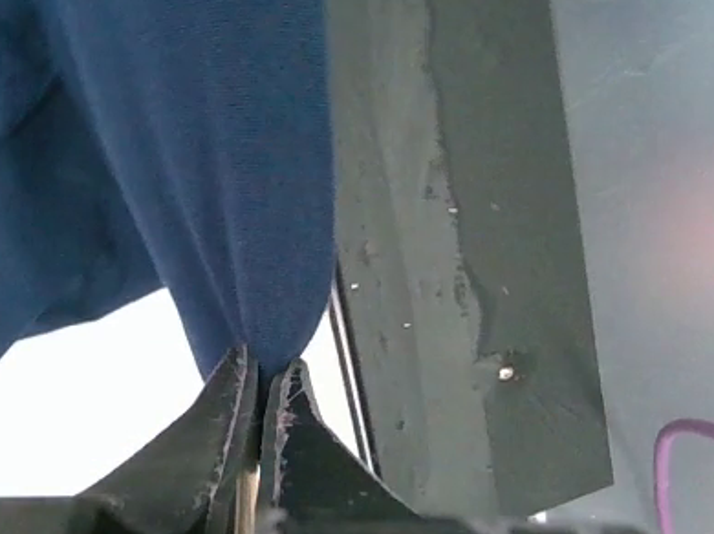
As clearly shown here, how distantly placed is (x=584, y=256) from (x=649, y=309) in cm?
5.4

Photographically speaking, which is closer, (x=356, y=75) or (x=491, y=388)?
(x=356, y=75)

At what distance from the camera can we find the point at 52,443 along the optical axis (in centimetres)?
30.9

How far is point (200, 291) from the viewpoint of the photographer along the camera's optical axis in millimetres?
150

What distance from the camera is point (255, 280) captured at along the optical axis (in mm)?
137

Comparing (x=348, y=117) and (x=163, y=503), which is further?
(x=348, y=117)

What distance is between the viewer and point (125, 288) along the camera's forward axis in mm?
309

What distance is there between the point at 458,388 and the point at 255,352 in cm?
25.5

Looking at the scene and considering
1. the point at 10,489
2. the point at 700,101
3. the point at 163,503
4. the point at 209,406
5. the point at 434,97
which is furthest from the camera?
the point at 700,101

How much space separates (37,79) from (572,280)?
0.277 metres

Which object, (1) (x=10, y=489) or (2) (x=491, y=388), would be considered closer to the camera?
(1) (x=10, y=489)

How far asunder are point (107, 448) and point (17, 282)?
0.285ft

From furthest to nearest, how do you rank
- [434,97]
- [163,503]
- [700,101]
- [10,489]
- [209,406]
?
[700,101] > [434,97] > [10,489] > [209,406] > [163,503]

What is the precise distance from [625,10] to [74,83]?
0.272 m

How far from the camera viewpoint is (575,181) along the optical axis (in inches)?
15.02

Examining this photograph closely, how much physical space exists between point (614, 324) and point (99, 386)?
0.271 m

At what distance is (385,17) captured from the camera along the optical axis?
335mm

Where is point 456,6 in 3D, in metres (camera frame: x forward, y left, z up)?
(0.346, -0.046, 0.122)

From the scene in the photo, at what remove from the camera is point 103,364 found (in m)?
0.312

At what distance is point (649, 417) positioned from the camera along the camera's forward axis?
42.1 centimetres

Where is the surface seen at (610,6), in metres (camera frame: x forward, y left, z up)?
(0.375, -0.126, 0.130)

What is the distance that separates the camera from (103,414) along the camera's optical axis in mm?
315

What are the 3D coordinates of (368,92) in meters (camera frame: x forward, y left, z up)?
(0.338, -0.005, 0.081)
